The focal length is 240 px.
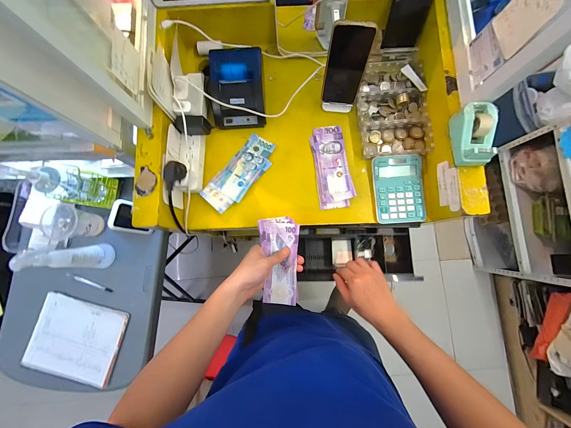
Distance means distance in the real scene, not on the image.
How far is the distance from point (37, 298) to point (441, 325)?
174.9cm

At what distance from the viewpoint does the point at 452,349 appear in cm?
133.7

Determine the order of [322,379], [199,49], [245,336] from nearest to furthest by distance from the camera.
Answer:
[322,379]
[245,336]
[199,49]

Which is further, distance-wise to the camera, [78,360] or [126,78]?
[78,360]

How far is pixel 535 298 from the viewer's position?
1.101 meters

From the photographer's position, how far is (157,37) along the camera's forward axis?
50.9 centimetres

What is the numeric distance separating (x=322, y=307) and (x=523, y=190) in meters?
1.111

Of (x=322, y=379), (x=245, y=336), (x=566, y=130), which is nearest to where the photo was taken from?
(x=322, y=379)

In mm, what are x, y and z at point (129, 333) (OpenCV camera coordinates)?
(-442, 338, 694)

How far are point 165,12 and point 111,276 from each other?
0.695 m

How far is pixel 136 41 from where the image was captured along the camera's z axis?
18.57 inches

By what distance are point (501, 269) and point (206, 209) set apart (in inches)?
64.10

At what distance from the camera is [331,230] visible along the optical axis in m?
0.608

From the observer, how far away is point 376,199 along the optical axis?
0.529 m

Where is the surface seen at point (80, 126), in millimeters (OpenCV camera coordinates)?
(-321, -137, 384)

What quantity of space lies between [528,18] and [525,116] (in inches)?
37.04

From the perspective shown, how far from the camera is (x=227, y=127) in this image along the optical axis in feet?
1.876

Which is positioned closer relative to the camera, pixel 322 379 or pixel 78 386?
pixel 322 379

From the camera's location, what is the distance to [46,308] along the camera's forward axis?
0.702 metres

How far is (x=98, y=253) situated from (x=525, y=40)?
0.989 metres

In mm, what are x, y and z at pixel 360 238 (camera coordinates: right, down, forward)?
(185, 61, 607)

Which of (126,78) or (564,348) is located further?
(564,348)

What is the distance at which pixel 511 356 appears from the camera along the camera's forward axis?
1288 millimetres
